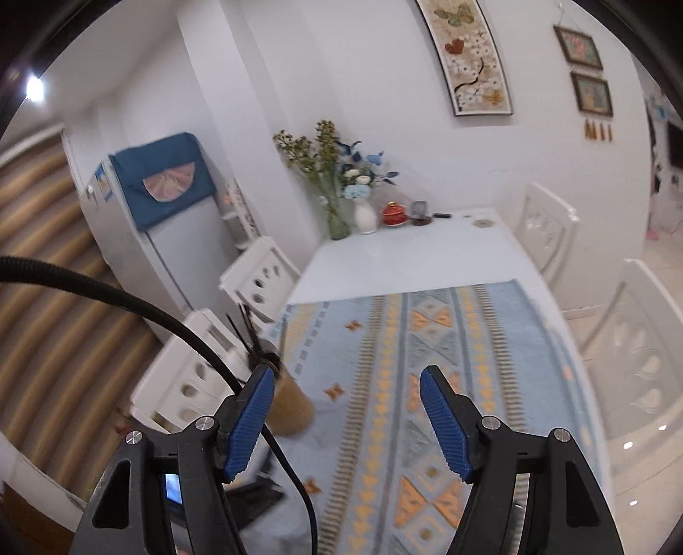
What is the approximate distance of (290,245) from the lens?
3.552 ft

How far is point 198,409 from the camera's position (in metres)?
0.52

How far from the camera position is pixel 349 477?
0.33 meters

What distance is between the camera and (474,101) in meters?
0.67

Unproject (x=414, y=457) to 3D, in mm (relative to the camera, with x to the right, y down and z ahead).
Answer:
(105, 227, 331)

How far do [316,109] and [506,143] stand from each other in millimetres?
767

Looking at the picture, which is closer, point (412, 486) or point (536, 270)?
point (412, 486)

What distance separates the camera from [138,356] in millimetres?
1205

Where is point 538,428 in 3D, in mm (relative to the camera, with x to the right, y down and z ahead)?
(293, 189, 281)

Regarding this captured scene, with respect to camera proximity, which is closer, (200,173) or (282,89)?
(282,89)

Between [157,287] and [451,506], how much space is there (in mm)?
1218

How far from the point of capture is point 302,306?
75.1 cm

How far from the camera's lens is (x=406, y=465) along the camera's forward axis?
1.061ft

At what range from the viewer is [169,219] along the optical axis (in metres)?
0.91

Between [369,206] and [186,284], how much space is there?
85.3 cm

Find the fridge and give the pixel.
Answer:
[179,251]

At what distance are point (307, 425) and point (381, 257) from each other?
59.7 cm
